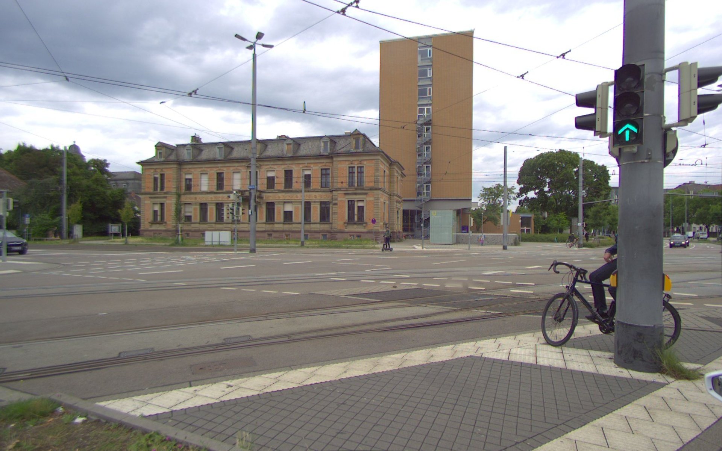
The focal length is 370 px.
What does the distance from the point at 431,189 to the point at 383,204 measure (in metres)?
24.3

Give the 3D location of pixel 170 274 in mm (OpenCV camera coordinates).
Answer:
(-6203, 1428, 11894)

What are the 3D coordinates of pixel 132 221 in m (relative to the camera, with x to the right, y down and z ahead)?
(-39.77, -1.17, 63.57)

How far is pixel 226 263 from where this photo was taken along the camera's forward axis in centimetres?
1510

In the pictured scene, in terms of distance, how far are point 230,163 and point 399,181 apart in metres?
27.9

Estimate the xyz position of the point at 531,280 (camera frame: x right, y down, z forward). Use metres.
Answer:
(5.01, 1.49, 11.04)

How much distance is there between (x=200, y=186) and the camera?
171 feet

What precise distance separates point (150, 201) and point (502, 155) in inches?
1888

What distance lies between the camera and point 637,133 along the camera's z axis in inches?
152

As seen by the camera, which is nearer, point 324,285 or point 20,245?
point 324,285

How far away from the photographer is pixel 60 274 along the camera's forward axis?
11659mm

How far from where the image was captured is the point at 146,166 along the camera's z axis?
53.7 metres

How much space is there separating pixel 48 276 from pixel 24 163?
89.3 meters

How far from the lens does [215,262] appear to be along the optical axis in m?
15.5

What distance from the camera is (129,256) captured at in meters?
18.9

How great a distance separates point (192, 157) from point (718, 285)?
5514 cm

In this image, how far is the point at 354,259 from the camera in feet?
56.0

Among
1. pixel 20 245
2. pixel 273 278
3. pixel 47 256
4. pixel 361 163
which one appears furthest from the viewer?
pixel 361 163

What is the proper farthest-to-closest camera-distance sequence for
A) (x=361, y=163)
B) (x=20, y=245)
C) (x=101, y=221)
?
1. (x=101, y=221)
2. (x=361, y=163)
3. (x=20, y=245)

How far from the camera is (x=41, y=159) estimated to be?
7848 centimetres

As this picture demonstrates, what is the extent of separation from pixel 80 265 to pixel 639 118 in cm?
1813

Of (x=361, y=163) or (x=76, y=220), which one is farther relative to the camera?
(x=76, y=220)

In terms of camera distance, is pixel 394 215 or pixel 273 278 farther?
pixel 394 215
